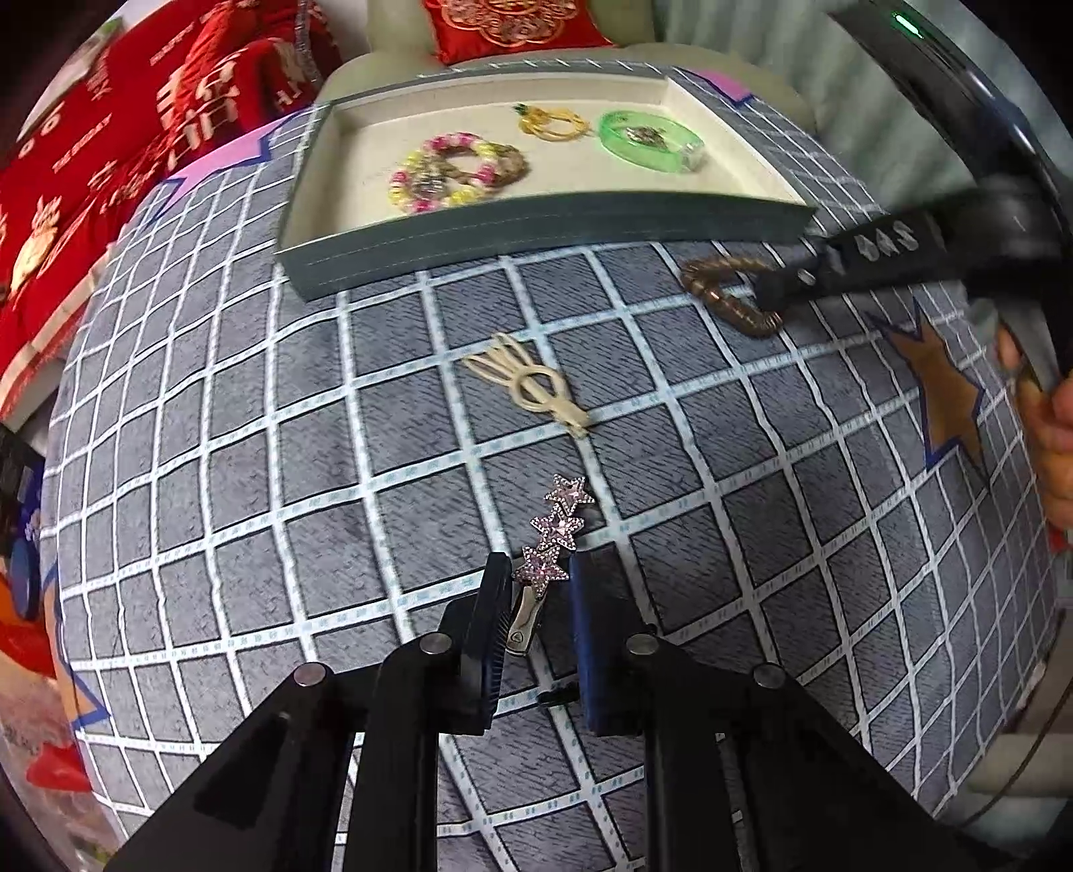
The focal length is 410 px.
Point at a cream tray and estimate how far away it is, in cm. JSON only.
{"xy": [344, 237], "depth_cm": 14.1}
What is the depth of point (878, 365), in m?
0.188
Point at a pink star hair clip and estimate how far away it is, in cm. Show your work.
Pixel: (556, 528)
Edge pixels: (515, 654), (573, 479)
Span in pixels = √((573 - 515)² + (654 - 479)²) = 184 px
Actual span ≈ 6.6 cm
Distance = focal length × actual span / span in pixels = 410 × 6.6 / 184 = 14.7 cm
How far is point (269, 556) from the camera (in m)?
0.133
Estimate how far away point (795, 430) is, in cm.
16.5
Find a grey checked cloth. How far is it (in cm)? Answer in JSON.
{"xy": [277, 479], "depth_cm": 14.3}
